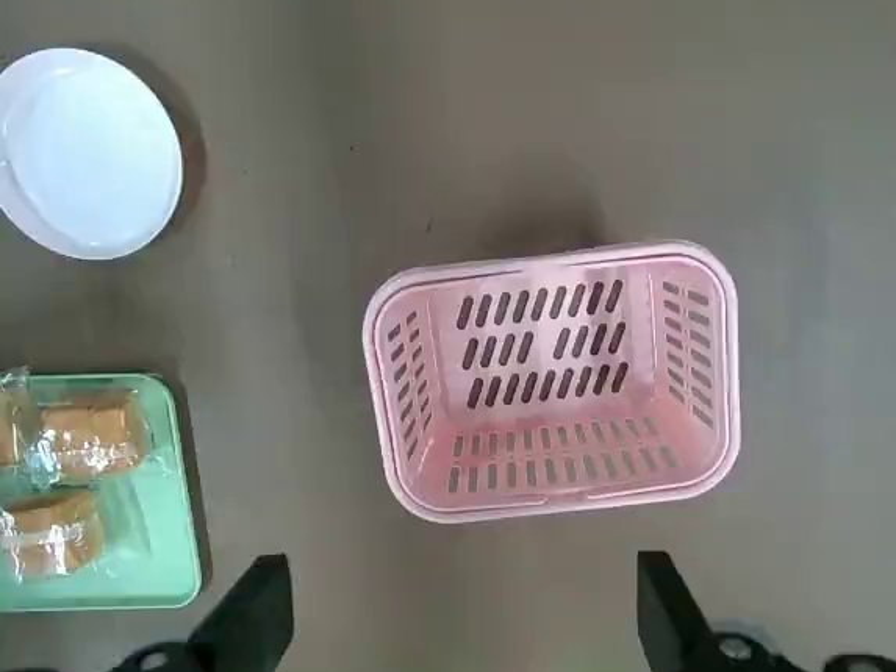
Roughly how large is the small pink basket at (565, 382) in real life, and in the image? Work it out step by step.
Real size ≈ 27.7 cm
Edges: (373, 403), (737, 363)
Apparent size = √((737 − 373)² + (403 − 363)²) = 366 px
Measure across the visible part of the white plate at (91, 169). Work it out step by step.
Real size ≈ 18.3 cm
Edges: (91, 53), (91, 258)
Apparent size = 258 − 53 = 205 px
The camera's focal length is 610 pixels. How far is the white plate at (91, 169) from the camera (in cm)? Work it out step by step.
Depth = focal length × real size ÷ apparent size = 610 × 18.3 ÷ 205 = 54.5 cm
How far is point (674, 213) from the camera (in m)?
0.572
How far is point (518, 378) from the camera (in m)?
0.612
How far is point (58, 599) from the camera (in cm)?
67.3
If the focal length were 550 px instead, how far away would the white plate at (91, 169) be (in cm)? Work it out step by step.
Depth = focal length × real size ÷ apparent size = 550 × 18.3 ÷ 205 = 49.1 cm
